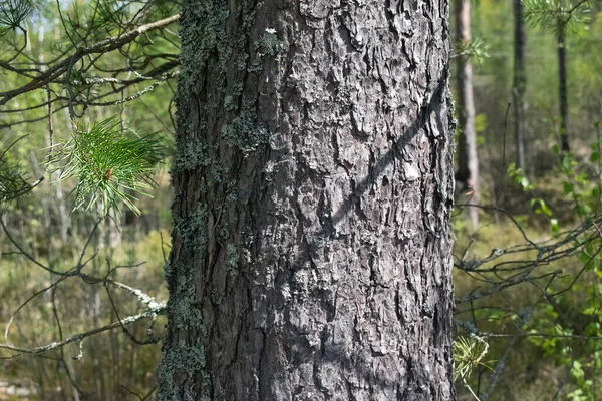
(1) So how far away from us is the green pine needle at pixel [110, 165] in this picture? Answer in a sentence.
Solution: That's 89.1 cm.
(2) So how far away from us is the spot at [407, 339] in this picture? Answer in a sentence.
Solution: That's 88.9 cm.
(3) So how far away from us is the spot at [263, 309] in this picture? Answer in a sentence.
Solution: That's 86.5 cm.
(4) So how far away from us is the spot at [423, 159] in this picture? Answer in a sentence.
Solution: That's 89.1 cm.
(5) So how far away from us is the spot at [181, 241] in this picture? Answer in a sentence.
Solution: That's 93.5 cm.
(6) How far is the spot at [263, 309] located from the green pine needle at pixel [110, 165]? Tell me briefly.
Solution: Just about 21.6 cm.
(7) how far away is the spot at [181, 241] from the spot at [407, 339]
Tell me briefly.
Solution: Somewhere around 26.3 cm.
